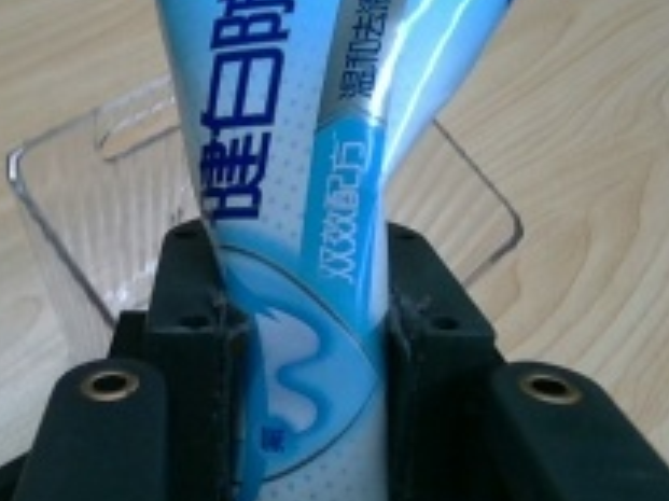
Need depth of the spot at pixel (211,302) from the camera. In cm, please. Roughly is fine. 8 centimetres
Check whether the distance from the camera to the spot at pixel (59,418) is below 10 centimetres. yes
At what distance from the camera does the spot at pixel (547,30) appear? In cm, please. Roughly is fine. 42 centimetres
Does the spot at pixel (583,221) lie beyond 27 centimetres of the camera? yes
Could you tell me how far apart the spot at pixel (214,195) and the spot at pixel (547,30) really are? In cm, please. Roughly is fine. 38 centimetres
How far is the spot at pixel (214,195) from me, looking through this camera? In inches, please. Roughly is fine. 3 inches
